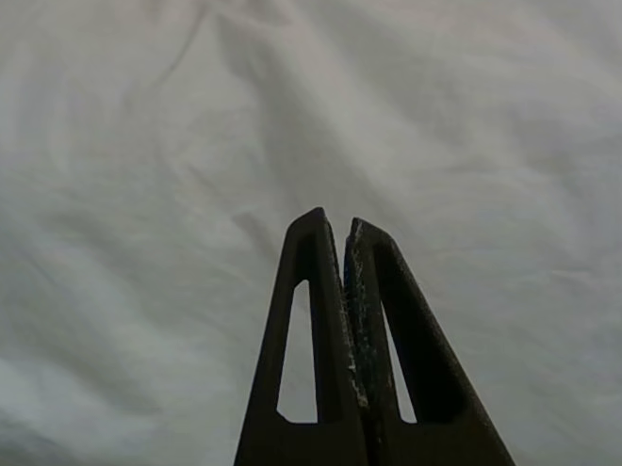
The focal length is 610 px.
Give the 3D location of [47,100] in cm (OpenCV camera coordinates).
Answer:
(-13.1, -6.6, 30.0)

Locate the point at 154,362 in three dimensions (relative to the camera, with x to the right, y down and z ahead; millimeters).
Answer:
(-80, 67, 304)

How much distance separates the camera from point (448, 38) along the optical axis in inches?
12.61

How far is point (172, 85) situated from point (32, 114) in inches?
2.76

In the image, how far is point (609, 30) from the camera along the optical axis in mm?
324

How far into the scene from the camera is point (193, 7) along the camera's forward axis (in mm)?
340

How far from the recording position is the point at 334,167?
29.8 centimetres

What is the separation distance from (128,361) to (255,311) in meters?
0.069

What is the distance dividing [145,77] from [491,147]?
17.6 centimetres

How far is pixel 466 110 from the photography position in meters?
0.301

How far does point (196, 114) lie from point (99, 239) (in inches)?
3.12

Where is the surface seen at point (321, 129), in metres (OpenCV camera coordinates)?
(0.005, -0.051, 0.302)

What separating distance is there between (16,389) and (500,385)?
239 millimetres

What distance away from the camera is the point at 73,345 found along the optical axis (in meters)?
0.297

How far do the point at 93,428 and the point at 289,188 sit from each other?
15.6 centimetres

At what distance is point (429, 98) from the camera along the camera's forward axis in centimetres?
30.5

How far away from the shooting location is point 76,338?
0.297m

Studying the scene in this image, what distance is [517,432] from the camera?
301mm
